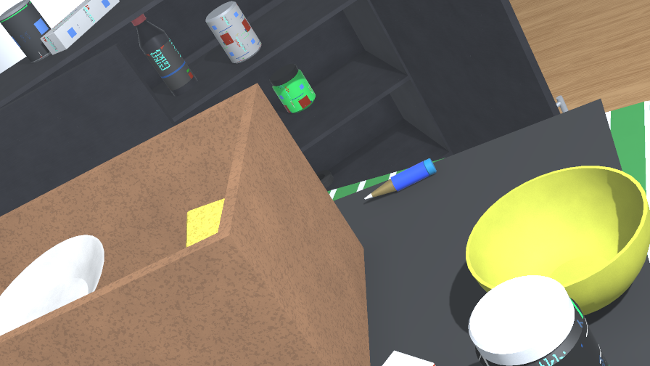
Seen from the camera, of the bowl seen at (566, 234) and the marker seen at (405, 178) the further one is the marker.
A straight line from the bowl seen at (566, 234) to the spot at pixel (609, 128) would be 174 millimetres long.
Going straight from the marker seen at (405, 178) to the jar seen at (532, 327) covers 433 millimetres.
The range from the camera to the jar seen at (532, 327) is 528 millimetres.
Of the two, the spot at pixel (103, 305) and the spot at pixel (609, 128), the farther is the spot at pixel (609, 128).
